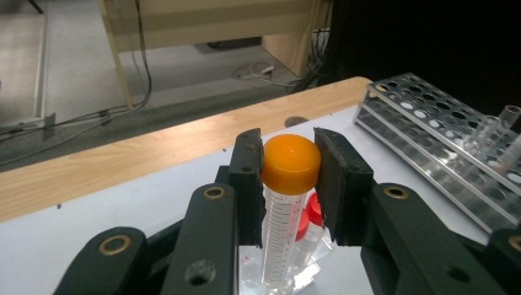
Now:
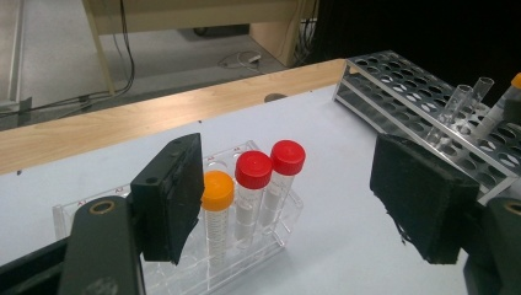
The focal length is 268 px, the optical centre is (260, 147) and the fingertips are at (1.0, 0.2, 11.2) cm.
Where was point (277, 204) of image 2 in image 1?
[309, 247]
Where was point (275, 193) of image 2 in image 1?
[310, 239]
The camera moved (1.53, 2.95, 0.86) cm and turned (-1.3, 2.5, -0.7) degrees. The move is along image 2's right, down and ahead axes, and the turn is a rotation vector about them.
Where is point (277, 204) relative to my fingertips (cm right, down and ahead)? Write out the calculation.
Match in image 1: (309, 247)
Lens distortion: small
Corrected for the turn = (309, 247) rotated by (1.3, -2.5, 0.7) degrees = (295, 240)
Disparity in y = 240 - 204 = 36 px
Pixels from centre = 240 - 147 = 93 px
Depth = (focal length × move down - pixels from centre × move ahead) / disparity = (268 × 2.95 - 93 × 0.86) / 36 = (790.6 - 79.98) / 36 = 710.62 / 36 = 19.7 cm
Right of the camera = (x - centre x) × depth / focal length = (277 - 260) × 19.7 / 268 = 1.2 cm
Down from the camera = (y - centre y) × depth / focal length = (204 - 147) × 19.7 / 268 = 4.2 cm
From the fingertips = (right, down, depth) - fingertips = (1.2, 4.2, 19.7) - (1.0, 0.2, 11.2) = (0.2, 4.0, 8.5) cm
Between the fingers? no
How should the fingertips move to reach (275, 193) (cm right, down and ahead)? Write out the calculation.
Match in image 1: (310, 239)
Lens distortion: small
Corrected for the turn = (310, 239) rotated by (1.3, -2.5, 0.7) degrees = (297, 232)
Disparity in y = 232 - 193 = 39 px
Pixels from centre = 232 - 147 = 85 px
Depth = (focal length × move down - pixels from centre × move ahead) / disparity = (268 × 2.95 - 85 × 0.86) / 39 = (790.6 - 73.1) / 39 = 717.5 / 39 = 18.4 cm
Right of the camera = (x - centre x) × depth / focal length = (275 - 260) × 18.4 / 268 = 1.0 cm
Down from the camera = (y - centre y) × depth / focal length = (193 - 147) × 18.4 / 268 = 3.2 cm
From the fingertips = (right, down, depth) - fingertips = (1.0, 3.2, 18.4) - (1.0, 0.2, 11.2) = (0.0, 3.0, 7.2) cm
Between the fingers? no
